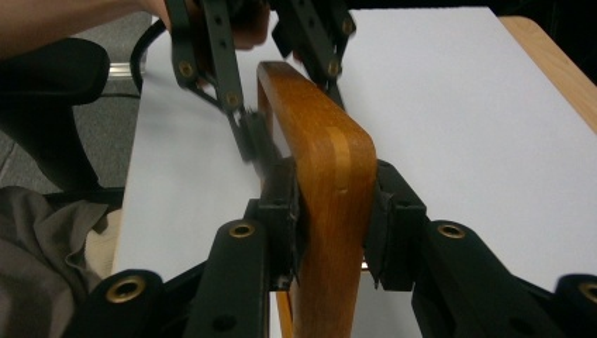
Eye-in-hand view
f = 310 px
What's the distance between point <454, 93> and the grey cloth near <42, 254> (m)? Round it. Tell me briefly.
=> Roughly 0.47 meters in a straight line.
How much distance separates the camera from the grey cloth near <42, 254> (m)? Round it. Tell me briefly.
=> Roughly 0.28 meters.
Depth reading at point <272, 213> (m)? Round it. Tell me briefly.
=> Point <272, 213> sits about 0.07 meters away.
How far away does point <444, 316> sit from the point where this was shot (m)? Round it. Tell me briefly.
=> The camera is 0.06 meters from point <444, 316>.
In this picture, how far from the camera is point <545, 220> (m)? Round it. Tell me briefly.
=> Close to 0.28 meters.
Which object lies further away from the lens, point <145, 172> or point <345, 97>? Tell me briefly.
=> That would be point <345, 97>.
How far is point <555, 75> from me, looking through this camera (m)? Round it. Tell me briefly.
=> Maybe 0.42 meters.
